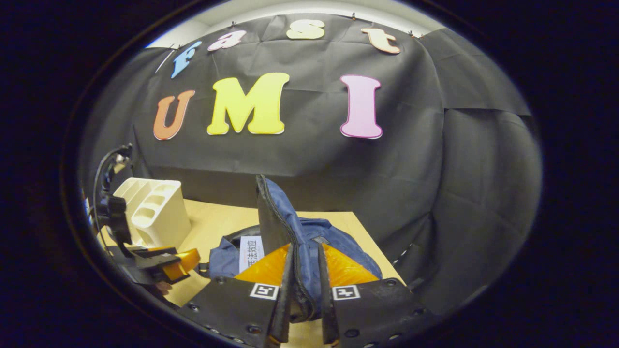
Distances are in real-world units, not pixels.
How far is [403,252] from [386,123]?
29.72 inches

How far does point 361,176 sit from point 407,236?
1.495 feet

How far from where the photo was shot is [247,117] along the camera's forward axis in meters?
0.554

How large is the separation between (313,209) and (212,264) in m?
0.489

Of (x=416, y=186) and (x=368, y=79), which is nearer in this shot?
(x=368, y=79)

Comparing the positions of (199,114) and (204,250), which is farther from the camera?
(199,114)

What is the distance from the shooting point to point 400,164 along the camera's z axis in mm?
578

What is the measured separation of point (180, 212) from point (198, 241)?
0.118m

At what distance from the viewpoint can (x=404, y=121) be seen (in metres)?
0.514

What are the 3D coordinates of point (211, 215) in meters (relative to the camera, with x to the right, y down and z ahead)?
(-0.395, 0.128, 0.569)

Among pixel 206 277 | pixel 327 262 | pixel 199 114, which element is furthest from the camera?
pixel 199 114

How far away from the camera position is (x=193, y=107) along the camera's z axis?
0.525 m

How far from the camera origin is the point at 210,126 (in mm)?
563

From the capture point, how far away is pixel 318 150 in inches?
22.47

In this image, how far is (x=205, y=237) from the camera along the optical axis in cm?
42.8

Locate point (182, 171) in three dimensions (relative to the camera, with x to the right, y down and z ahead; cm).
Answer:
(-61.4, -9.5, 60.7)

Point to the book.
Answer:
[251, 252]

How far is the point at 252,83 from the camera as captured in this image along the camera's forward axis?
1.650 ft
